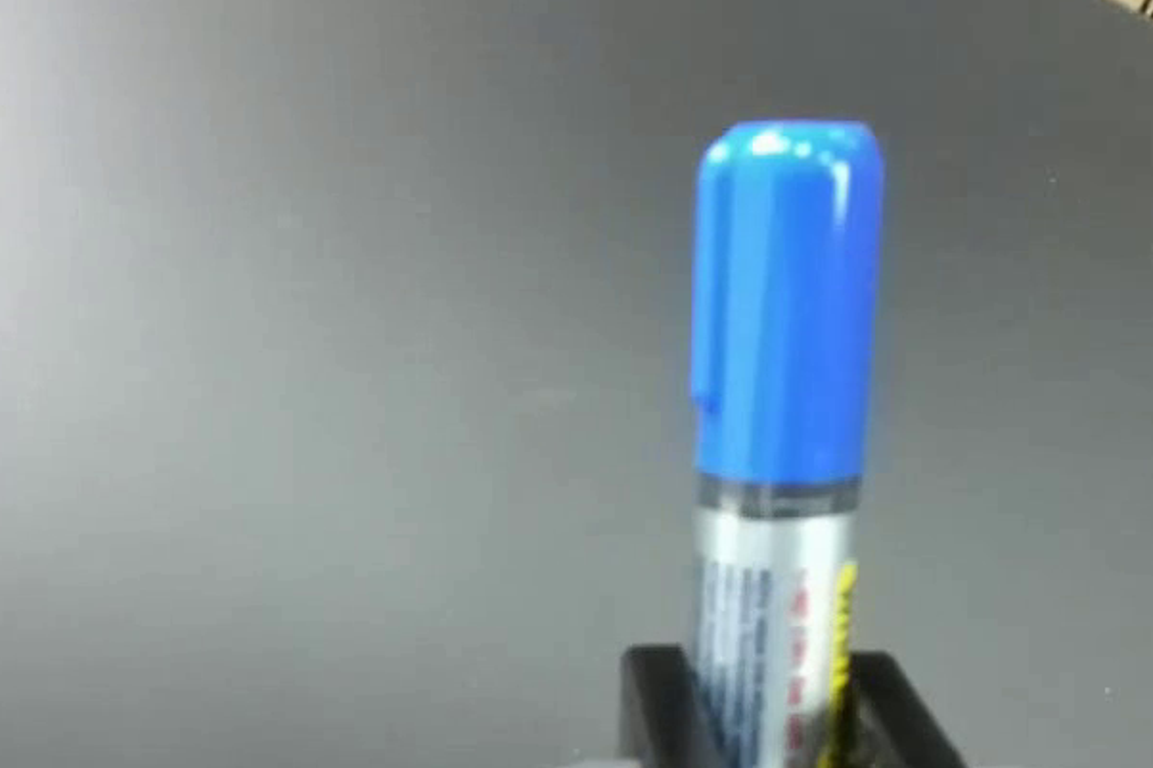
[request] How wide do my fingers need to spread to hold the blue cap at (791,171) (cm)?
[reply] 1.9 centimeters.
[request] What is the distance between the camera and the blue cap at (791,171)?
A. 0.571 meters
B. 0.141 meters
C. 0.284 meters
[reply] B
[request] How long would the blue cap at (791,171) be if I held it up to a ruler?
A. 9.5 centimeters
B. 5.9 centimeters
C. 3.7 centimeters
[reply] C
